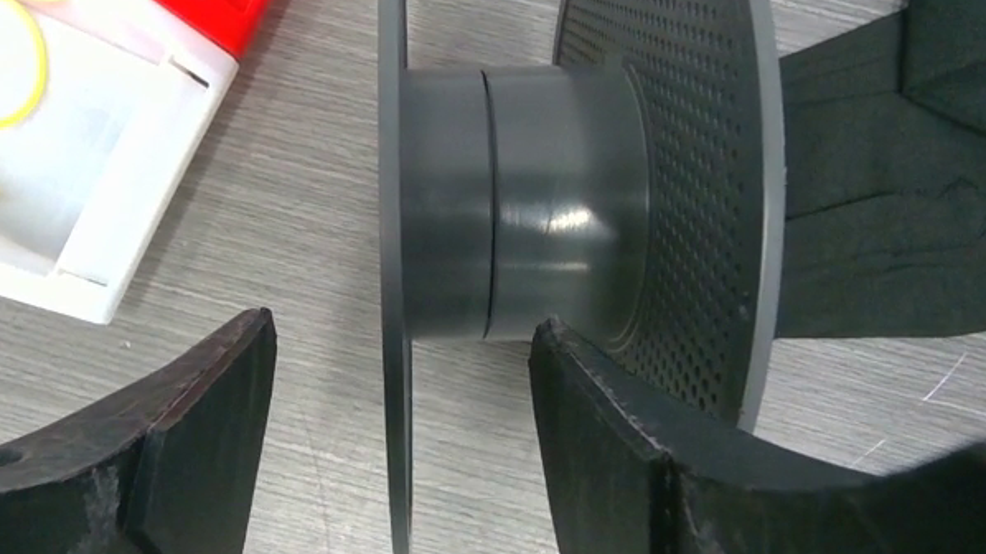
**Question:** Estimate the left/right move needed to align the gripper with the grey perforated disc located at (666, 7). (in centimetres)
**Answer:** 6.3 right

**Question:** Along the gripper's pointing direction, how far is the fingertip plane from the grey perforated disc located at (666, 7)? (in centimetres) Leave out the unit.
**Answer:** 6.8

